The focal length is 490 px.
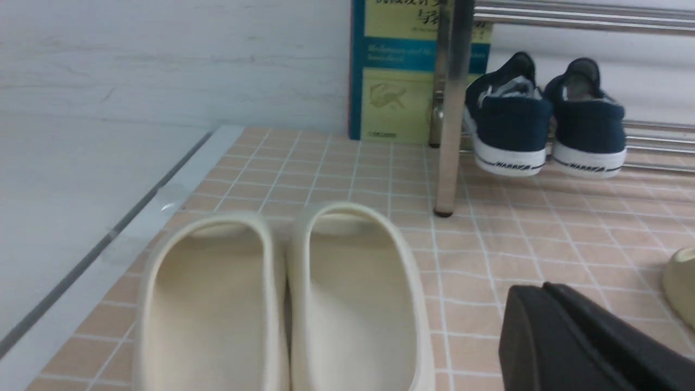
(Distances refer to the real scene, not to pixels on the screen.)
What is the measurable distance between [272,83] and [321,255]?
448 mm

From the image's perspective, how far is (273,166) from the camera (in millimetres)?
695

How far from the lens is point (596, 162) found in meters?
0.486

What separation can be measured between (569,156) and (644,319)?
0.166m

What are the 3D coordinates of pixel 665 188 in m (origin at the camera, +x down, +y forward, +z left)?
(-0.018, 0.675, -0.431)

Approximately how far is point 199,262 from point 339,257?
4.67 inches

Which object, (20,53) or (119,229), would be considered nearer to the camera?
(119,229)

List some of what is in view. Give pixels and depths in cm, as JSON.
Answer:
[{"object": "navy shoes", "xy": [545, 131], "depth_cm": 47.7}, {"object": "cream slides", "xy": [282, 303], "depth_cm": 37.6}, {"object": "upright leg", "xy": [450, 108], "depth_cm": 51.0}]

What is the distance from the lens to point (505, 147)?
480 mm

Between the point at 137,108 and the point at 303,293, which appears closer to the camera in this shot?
the point at 303,293

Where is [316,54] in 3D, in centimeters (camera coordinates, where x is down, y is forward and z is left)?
(-23.0, 76.7, 5.4)

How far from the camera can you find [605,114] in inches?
18.35

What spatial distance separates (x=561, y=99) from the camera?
1.653 ft

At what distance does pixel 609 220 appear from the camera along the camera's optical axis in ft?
1.916

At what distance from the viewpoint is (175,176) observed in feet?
2.153

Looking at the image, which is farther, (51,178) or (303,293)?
(51,178)

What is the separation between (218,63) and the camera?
79.6cm

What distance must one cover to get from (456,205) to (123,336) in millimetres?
395
